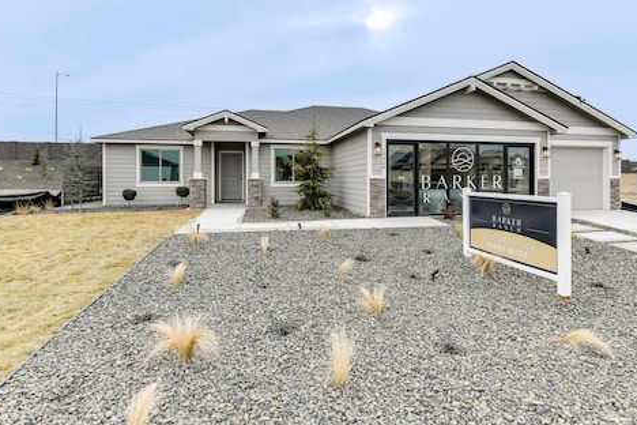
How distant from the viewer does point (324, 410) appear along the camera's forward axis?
7.49 feet

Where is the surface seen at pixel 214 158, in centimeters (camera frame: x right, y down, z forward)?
(-443, -236, 1488)

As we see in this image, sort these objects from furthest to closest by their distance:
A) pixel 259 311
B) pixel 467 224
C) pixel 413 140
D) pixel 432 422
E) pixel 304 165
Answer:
pixel 304 165
pixel 413 140
pixel 467 224
pixel 259 311
pixel 432 422

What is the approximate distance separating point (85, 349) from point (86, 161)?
1491 cm

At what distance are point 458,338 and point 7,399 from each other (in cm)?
342

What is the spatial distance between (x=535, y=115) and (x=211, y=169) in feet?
39.6

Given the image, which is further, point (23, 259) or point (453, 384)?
point (23, 259)

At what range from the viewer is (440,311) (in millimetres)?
3878

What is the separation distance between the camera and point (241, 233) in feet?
27.2

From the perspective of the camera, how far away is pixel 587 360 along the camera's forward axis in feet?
9.34

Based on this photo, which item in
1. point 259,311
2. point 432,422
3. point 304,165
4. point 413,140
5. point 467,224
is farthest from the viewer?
point 304,165

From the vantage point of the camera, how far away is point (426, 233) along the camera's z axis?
8137 mm

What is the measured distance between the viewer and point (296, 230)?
28.1ft

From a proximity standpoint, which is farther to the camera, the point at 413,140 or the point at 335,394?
the point at 413,140

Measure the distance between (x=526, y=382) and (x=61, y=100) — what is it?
4221 centimetres

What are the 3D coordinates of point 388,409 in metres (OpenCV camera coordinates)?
(0.44, 1.22, 2.28)

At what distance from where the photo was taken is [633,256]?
236 inches

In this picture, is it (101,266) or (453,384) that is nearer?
(453,384)

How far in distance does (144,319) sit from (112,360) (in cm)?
85

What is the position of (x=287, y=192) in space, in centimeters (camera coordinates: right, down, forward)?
(-127, -90, 1476)

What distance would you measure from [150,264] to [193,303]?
204 centimetres

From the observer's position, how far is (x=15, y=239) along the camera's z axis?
26.9 feet

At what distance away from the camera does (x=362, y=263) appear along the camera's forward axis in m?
5.79
